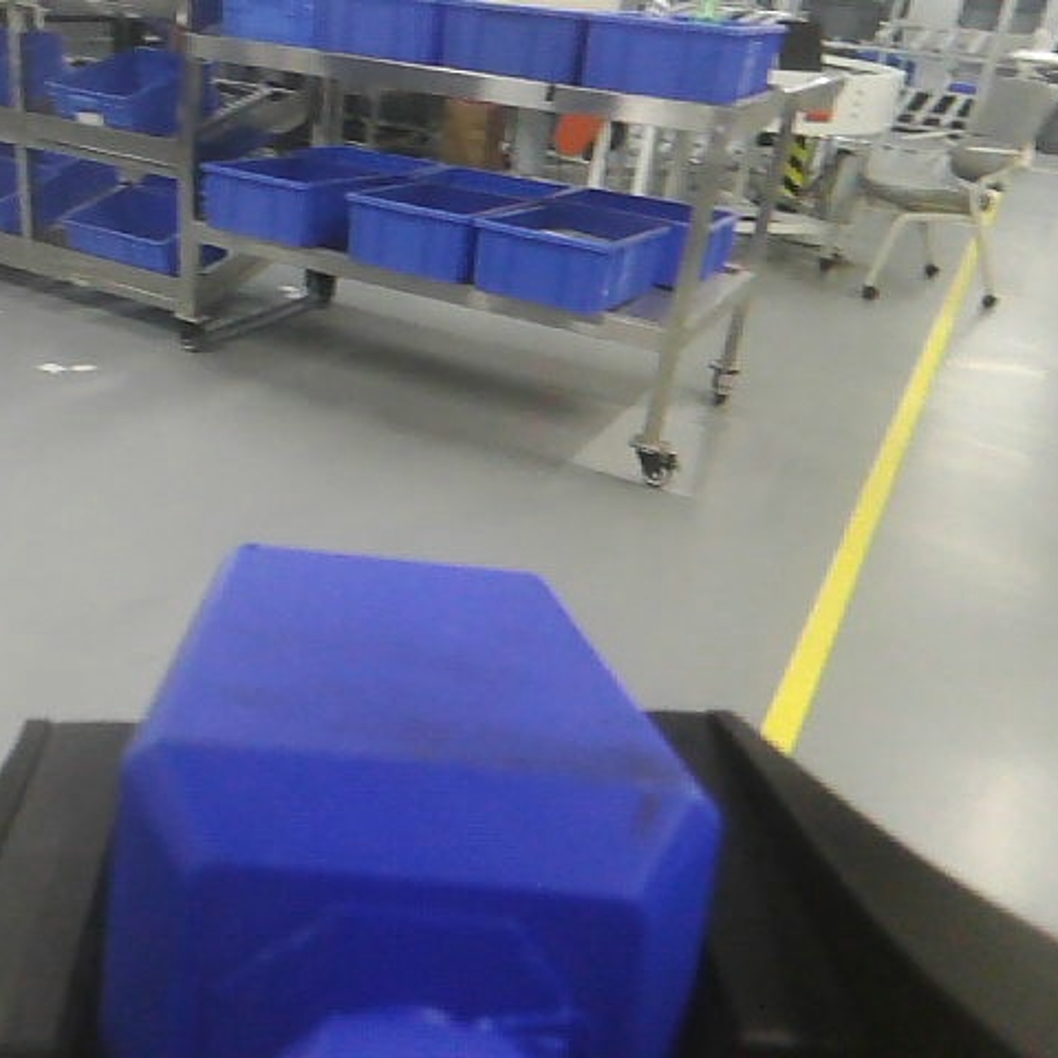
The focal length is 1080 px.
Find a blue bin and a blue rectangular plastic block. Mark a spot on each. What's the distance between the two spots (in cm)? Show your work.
Blue bin: at (406, 825), depth: about 7.3 cm
Blue rectangular plastic block: at (578, 258), depth: about 245.4 cm
Gap across the image: about 70.8 cm
Depth gap = 245.4 - 7.3 = 238.1 cm
Straight-line distance = sqrt(gap across the image^2 + depth gap^2) = sqrt(70.8^2 + 238.1^2) = 248.4 cm
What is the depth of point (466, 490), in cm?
248.6
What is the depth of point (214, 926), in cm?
6.9
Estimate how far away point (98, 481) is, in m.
2.402
